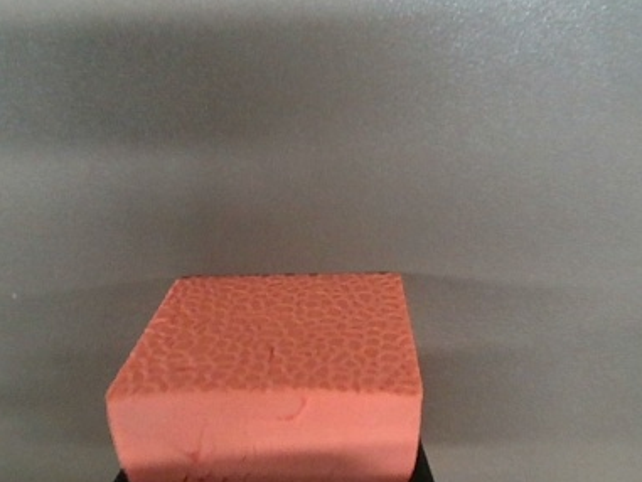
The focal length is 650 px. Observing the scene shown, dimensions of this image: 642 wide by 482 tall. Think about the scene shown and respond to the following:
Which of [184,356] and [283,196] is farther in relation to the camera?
[283,196]

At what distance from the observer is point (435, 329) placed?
0.598 feet

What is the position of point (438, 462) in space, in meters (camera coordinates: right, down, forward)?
(0.035, 0.066, 0.196)

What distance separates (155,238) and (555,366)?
117mm

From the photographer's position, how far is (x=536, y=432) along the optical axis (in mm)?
192

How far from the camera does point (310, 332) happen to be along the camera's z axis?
5.67 inches

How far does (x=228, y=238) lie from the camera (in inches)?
6.93

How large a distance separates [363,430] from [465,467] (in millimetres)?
88

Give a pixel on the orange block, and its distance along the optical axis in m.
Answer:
[272,410], 0.122 m

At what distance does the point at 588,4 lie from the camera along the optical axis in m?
0.15

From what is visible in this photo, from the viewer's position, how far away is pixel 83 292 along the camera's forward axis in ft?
0.60

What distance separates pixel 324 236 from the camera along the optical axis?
0.17 m

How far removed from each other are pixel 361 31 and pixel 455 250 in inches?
2.44

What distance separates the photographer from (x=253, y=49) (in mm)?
160

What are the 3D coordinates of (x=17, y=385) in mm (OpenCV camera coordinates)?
(-89, 42, 192)

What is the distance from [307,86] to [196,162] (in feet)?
0.12

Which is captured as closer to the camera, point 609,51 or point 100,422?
point 609,51

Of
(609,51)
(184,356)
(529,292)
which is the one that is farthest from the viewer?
(529,292)
